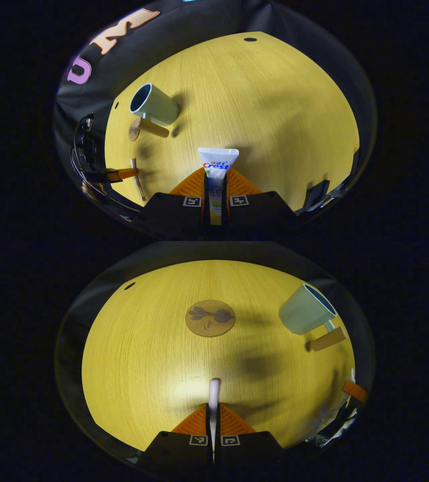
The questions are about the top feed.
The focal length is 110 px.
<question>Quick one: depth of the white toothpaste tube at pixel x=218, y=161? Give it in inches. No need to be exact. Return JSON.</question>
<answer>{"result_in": 4}</answer>
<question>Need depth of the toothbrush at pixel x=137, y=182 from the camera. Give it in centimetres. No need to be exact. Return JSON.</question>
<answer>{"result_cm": 22}</answer>
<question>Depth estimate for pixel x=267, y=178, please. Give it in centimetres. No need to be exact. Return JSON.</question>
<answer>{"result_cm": 15}</answer>
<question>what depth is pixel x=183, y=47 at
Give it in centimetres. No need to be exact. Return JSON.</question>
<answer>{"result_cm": 41}</answer>
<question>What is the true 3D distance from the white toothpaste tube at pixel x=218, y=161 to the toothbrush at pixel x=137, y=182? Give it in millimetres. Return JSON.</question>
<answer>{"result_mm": 324}</answer>
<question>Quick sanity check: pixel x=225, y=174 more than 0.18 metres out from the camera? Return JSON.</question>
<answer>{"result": false}</answer>
